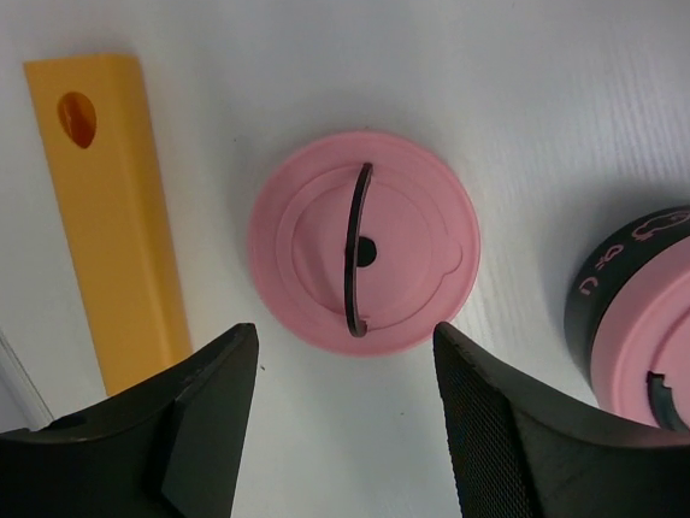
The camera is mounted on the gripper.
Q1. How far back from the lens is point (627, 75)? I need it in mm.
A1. Looks like 227 mm.

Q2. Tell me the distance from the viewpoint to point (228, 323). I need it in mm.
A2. It's roughly 286 mm from the lens.

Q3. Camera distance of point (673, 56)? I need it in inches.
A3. 8.8 in or so.

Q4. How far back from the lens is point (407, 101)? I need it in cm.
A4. About 24.0 cm from the camera.

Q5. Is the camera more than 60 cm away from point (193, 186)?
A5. no

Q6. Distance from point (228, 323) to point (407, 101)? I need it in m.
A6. ~0.164 m

